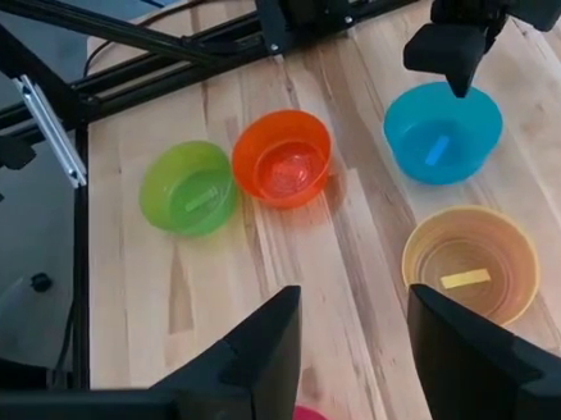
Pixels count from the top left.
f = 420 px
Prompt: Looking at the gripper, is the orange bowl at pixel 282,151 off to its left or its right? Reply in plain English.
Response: To grasp the orange bowl at pixel 282,151, the jaws have to slide left.

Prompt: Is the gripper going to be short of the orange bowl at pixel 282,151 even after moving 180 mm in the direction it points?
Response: Yes

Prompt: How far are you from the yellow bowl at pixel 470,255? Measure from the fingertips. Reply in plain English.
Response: The distance from the fingertips to the yellow bowl at pixel 470,255 is 343 mm.

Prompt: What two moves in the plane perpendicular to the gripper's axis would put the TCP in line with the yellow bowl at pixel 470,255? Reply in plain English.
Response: In the end effector's frame, pointing the fingers straight at the yellow bowl at pixel 470,255 calls for a shift of 143 mm right and 115 mm down.

